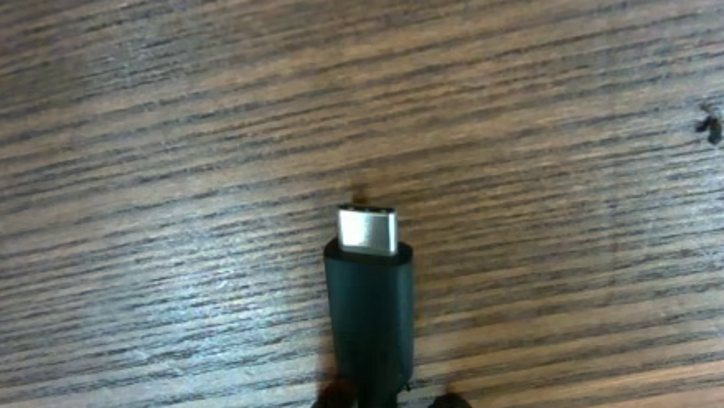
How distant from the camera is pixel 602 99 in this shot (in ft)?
0.216

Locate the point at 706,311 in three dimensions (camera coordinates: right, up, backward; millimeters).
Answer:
(54, -17, -79)

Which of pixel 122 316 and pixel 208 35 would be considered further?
pixel 122 316

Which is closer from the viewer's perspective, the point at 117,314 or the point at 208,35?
the point at 208,35

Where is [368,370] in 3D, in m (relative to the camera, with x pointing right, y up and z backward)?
(0.001, -0.026, -0.084)

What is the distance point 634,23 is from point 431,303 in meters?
0.047

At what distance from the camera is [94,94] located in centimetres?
7.0

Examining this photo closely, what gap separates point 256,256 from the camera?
0.080 meters

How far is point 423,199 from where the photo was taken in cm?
7.4

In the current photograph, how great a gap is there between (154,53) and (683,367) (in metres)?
0.092

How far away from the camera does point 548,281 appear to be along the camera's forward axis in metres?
0.078

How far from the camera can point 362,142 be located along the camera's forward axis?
0.232 feet

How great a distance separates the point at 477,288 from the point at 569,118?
28mm

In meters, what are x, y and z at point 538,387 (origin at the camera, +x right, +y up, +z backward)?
(0.030, -0.031, -0.088)

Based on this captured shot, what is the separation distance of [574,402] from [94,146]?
85 millimetres

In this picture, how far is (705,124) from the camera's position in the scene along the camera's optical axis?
0.218ft

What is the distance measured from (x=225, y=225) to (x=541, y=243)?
4.6 cm

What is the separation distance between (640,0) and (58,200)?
80 mm

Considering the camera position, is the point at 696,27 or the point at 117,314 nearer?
the point at 696,27

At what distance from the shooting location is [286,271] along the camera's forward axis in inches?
3.17

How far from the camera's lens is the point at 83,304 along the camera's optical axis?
0.282 feet
